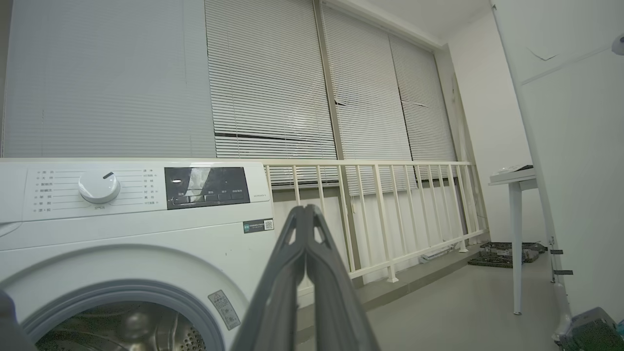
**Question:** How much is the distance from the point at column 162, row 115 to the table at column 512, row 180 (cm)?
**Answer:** ~170.2 centimetres

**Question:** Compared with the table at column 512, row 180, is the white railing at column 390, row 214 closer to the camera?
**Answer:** no

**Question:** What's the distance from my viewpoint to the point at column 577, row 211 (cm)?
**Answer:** ~86.7 centimetres

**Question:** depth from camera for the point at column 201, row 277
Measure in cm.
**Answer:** ~43.8 centimetres

